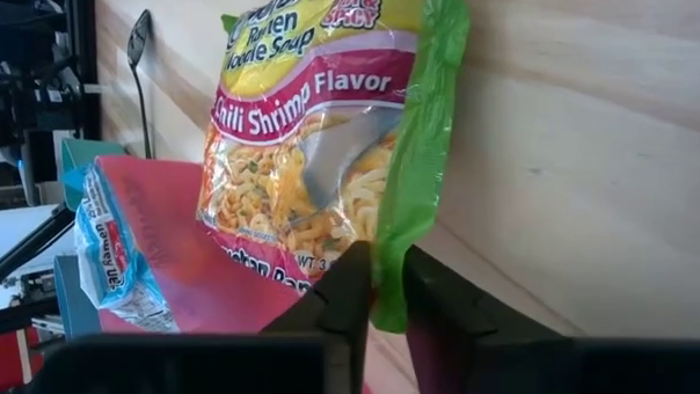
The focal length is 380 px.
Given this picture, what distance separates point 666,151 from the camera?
0.300 feet

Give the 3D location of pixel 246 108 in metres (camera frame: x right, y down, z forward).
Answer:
(-0.040, -0.034, 0.146)

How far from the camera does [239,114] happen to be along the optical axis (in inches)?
5.90

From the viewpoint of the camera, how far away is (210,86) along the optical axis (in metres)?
0.274

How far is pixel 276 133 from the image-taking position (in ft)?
0.442

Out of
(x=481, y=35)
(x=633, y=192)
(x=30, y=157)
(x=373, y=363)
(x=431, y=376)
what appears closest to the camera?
(x=431, y=376)

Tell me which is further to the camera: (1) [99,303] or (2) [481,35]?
(1) [99,303]

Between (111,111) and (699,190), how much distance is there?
0.600m

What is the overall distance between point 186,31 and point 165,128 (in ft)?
0.337

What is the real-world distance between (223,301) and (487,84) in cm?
16.1

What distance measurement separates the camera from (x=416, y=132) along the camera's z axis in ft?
0.338

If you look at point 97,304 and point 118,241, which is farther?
point 118,241

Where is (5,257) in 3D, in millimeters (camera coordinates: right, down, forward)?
(-568, 100, 616)

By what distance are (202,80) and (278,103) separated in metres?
0.184

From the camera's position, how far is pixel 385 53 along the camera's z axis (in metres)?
0.110

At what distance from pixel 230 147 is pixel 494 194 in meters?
0.104

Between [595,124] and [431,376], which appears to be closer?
[431,376]

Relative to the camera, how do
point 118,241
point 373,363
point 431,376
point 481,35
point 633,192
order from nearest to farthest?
1. point 431,376
2. point 633,192
3. point 481,35
4. point 373,363
5. point 118,241

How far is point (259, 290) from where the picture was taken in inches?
8.01

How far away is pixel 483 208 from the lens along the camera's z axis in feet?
0.424

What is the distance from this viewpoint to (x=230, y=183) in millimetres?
156

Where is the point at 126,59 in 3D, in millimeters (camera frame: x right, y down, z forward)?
(-257, -158, 430)

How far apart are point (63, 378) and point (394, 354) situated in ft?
0.501
